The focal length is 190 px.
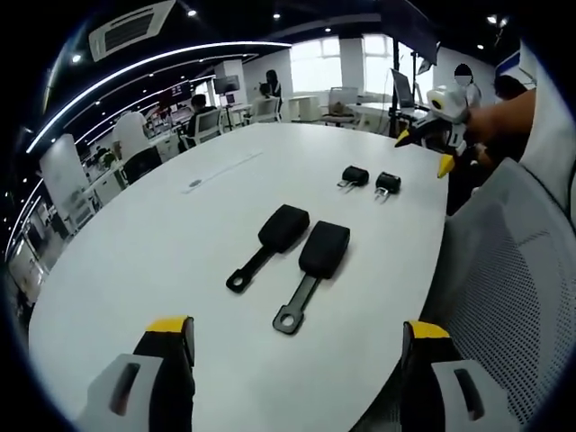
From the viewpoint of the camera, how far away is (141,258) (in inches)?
10.78

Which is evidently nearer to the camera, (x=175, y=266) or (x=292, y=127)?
(x=175, y=266)

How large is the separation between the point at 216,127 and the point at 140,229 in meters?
2.03

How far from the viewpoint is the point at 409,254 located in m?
0.24

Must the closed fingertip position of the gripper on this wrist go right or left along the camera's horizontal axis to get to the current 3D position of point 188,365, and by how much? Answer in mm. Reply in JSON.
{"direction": "left", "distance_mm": 52}

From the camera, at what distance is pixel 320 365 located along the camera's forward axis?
0.511 ft

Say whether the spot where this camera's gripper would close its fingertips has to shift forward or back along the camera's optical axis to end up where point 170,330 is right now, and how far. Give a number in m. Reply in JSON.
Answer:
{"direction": "back", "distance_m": 0.046}

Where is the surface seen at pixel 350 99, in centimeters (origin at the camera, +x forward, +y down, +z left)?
(262.7, -223.8, -91.2)

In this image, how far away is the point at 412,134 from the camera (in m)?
0.29

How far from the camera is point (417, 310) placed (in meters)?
0.18

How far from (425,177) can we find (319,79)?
4807 mm

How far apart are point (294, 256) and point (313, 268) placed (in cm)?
4.7

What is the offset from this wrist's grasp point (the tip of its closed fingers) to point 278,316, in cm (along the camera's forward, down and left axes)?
(8.2, 3.8, 2.4)

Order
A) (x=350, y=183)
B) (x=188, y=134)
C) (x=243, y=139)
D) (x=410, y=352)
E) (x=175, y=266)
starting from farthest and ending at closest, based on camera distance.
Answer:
1. (x=188, y=134)
2. (x=243, y=139)
3. (x=350, y=183)
4. (x=175, y=266)
5. (x=410, y=352)

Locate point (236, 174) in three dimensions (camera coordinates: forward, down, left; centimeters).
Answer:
(48.2, -15.1, 16.5)

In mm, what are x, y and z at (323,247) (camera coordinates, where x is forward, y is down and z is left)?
(236, 21, -33)

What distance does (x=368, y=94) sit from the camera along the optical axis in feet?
10.57

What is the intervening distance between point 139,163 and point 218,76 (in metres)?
4.12

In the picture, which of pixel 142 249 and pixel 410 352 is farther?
pixel 142 249

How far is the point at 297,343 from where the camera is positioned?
176 millimetres

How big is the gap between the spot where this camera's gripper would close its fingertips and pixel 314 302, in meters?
0.10

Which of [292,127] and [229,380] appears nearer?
[229,380]

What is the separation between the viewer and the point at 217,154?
65.3 cm

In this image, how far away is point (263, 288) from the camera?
0.754 feet

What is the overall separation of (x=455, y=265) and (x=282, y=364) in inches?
10.70

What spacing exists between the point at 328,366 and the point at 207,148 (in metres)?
0.92

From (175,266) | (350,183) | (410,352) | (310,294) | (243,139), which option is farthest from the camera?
(243,139)
